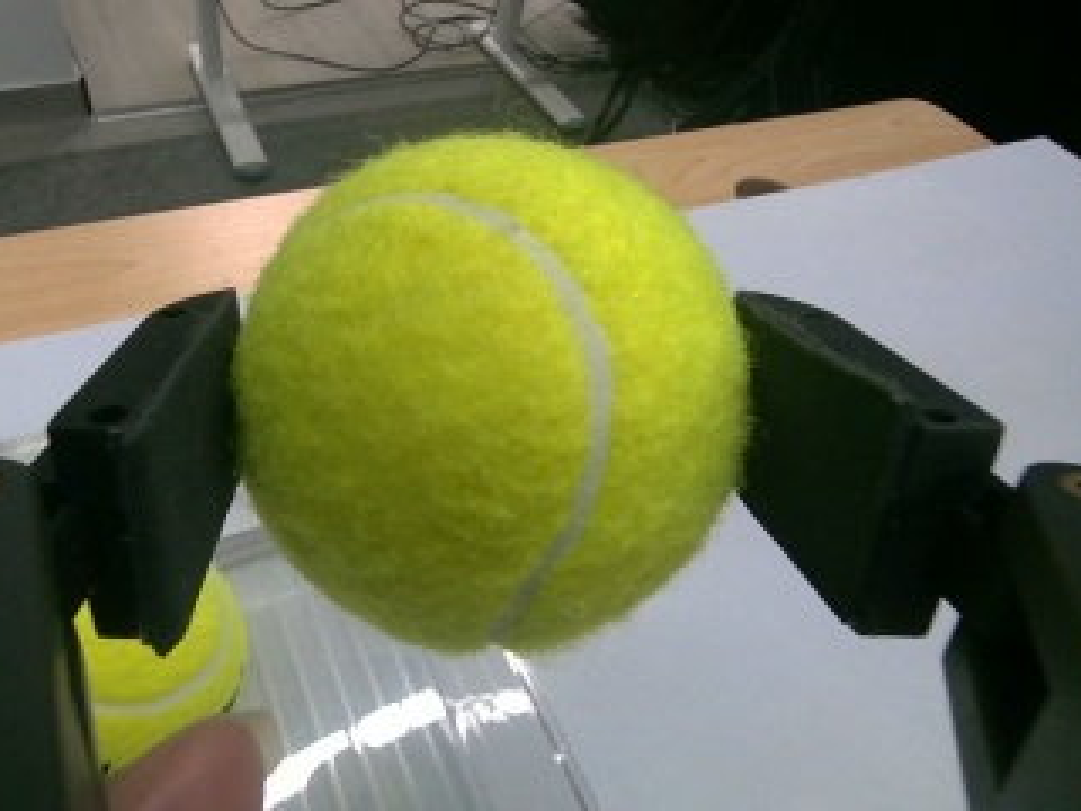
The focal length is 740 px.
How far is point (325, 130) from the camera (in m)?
1.696
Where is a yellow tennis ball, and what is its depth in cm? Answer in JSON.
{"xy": [488, 386], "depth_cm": 8.0}
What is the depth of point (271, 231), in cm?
40.8
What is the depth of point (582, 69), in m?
2.038
